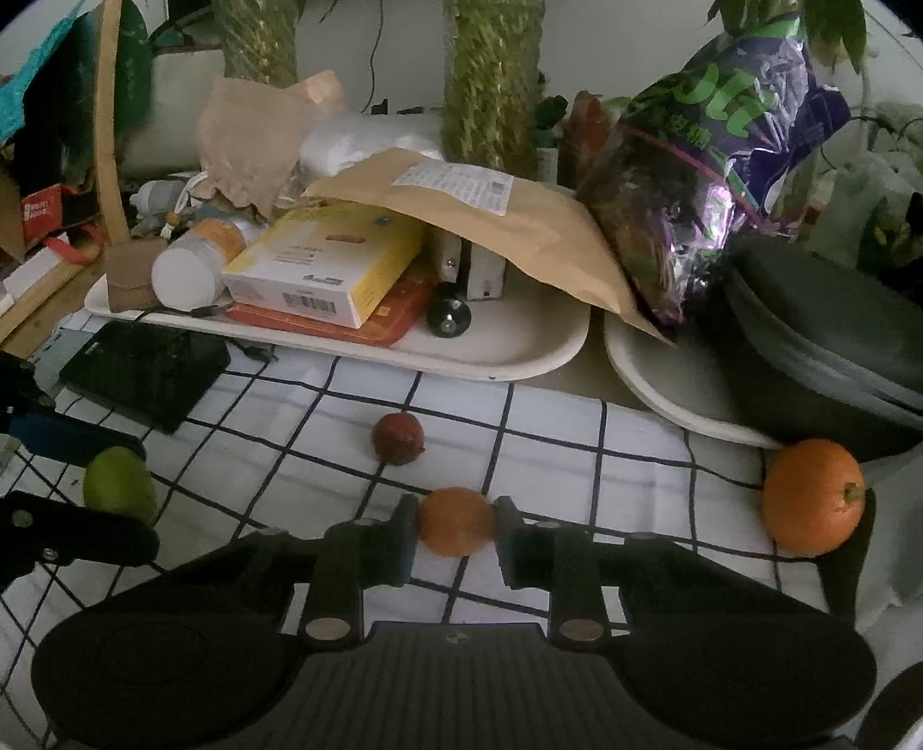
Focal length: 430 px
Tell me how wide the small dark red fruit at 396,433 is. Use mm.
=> 22
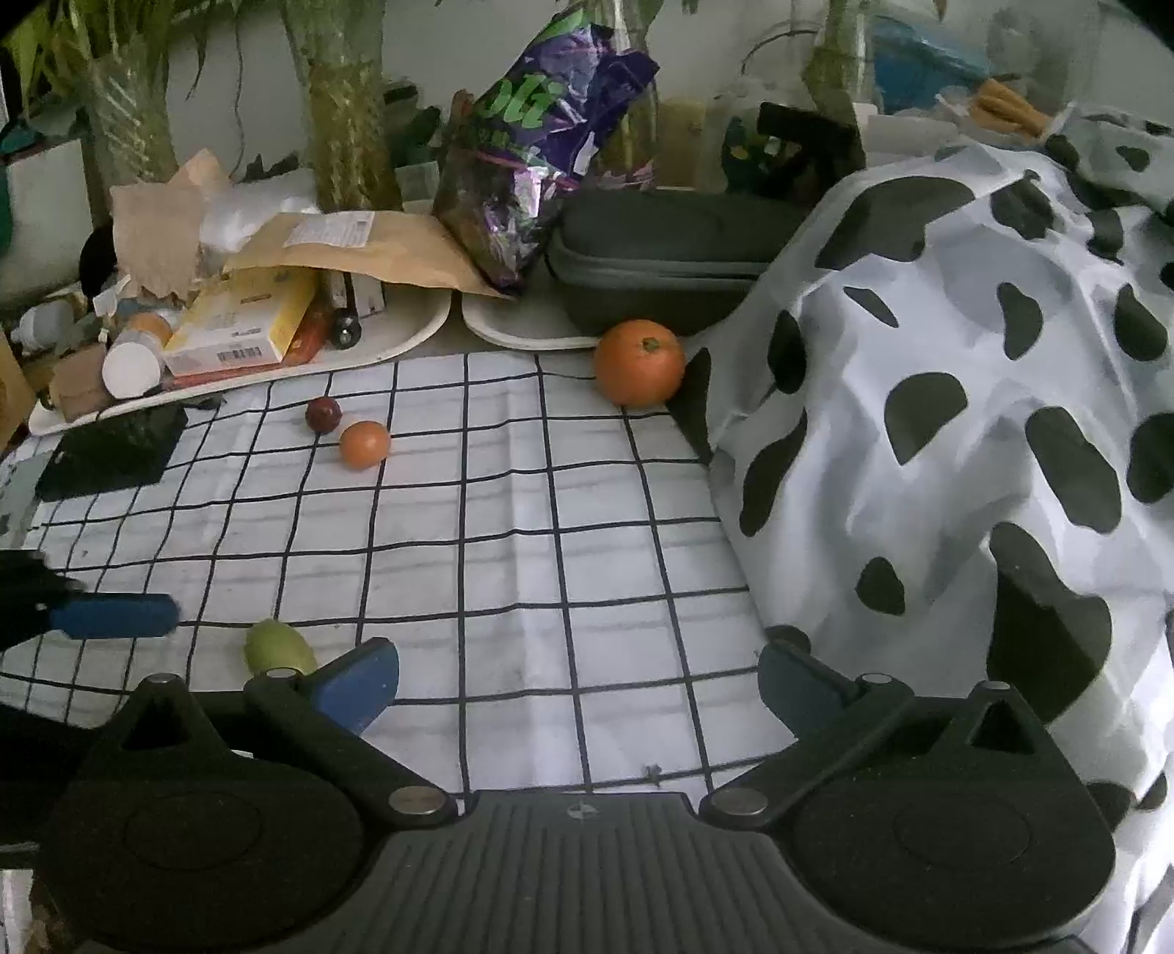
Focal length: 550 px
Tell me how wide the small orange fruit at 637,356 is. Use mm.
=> 50
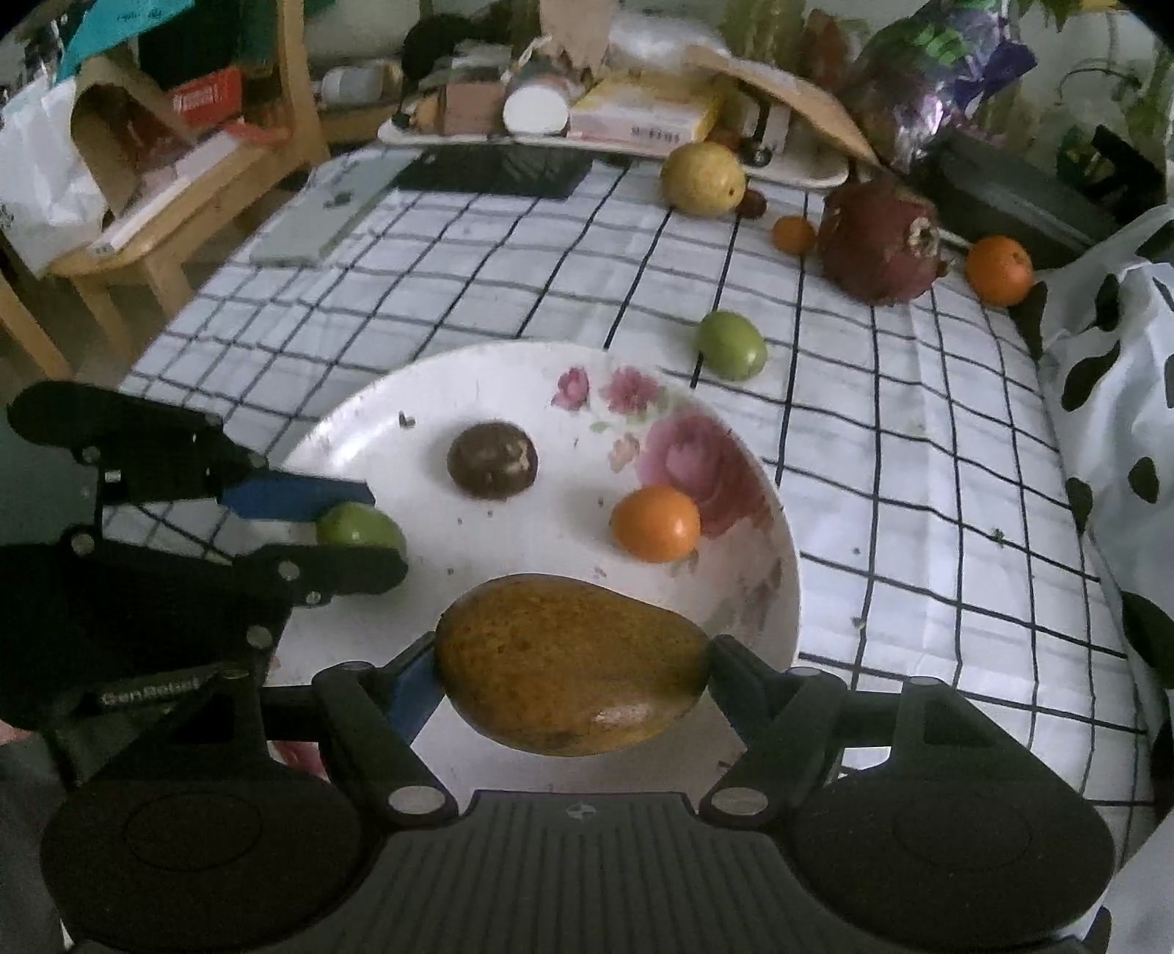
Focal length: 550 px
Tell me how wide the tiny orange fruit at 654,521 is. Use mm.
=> 31
